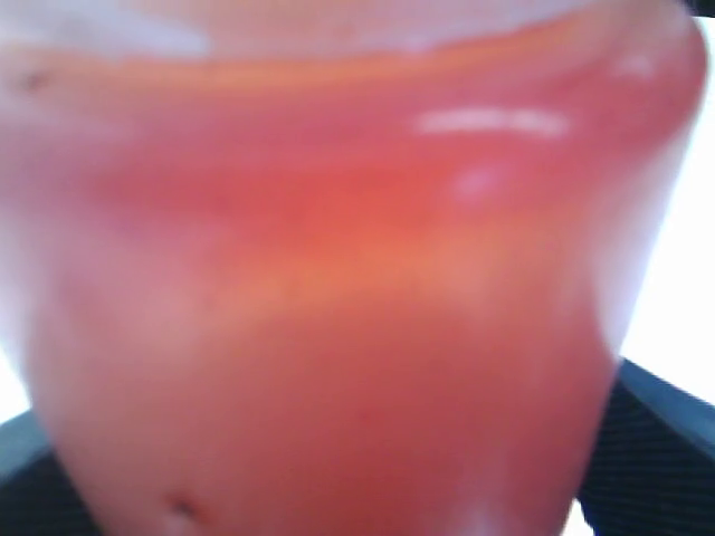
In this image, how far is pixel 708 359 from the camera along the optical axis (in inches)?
7.83

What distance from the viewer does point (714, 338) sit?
0.207 m
